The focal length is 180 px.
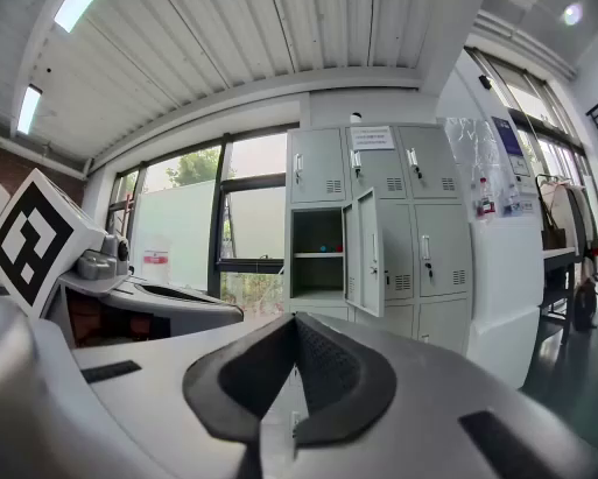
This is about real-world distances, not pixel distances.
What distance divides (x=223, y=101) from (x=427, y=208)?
2023 mm

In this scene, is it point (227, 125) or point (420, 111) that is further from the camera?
point (227, 125)

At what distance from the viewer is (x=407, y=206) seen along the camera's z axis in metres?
0.721

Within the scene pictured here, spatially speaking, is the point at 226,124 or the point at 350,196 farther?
the point at 226,124

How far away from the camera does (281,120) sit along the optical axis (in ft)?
5.490

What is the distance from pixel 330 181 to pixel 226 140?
5.368 feet

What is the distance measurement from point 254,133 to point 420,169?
1.773 m

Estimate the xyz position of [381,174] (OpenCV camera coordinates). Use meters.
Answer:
(0.396, -0.306, 0.759)

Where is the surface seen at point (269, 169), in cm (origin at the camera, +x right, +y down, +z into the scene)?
(-30.1, -72.1, 171.3)

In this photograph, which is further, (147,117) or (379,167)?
(147,117)

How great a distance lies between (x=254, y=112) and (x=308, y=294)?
1792 mm

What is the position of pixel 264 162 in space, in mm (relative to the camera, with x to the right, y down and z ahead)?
(-372, -816, 1742)

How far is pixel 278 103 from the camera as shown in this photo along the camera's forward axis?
1.433 metres

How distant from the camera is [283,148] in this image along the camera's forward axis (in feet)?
5.622

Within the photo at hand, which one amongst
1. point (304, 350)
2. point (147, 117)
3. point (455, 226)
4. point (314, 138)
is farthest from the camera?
point (147, 117)

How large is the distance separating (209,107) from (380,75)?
1.780 meters

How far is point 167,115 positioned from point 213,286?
216.5 cm

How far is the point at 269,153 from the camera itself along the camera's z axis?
1.746m

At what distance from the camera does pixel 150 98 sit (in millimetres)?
1288

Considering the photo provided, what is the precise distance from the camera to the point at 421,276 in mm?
677

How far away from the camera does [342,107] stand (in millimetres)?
1322

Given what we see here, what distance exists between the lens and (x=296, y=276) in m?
0.939

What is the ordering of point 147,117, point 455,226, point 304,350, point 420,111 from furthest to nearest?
point 147,117 > point 420,111 > point 455,226 > point 304,350
